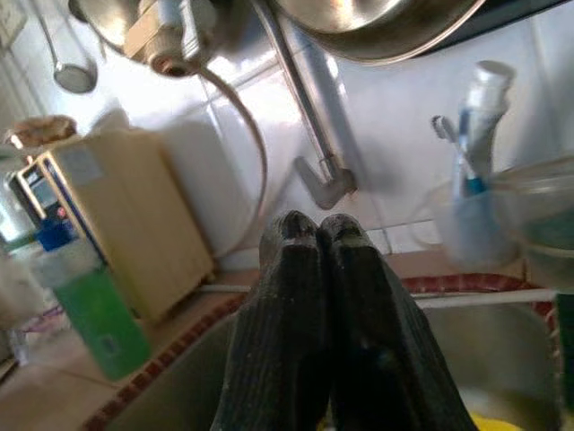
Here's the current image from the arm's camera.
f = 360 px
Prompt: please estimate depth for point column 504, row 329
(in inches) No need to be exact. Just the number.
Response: 12

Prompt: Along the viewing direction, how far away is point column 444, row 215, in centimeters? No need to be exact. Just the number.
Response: 34

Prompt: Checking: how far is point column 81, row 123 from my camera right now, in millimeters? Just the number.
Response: 699

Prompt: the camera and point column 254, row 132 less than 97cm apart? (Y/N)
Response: Y

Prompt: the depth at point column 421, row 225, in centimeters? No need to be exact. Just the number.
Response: 43

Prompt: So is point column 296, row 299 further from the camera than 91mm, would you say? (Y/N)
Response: N

